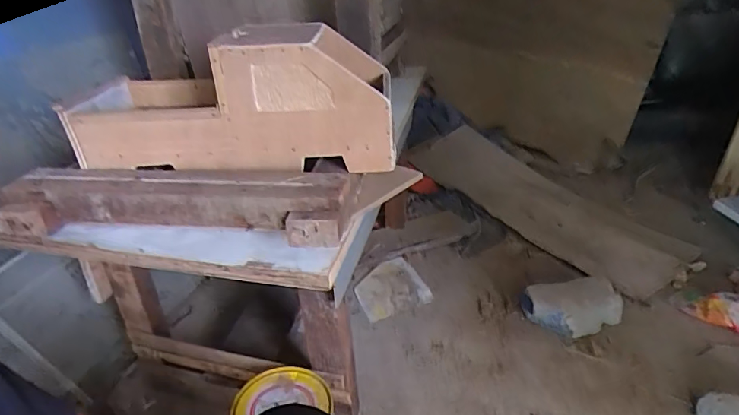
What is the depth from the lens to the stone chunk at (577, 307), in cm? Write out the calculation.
Edges: (523, 314), (623, 300)
Physical size across the line of sight ≈ 21.9 cm
Apparent size = √((623 - 523)² + (314 - 300)²) = 101 px
Focal length ≈ 480 px
Distance = focal length · physical size / apparent size = 480 · 21.9 / 101 = 104.1 cm
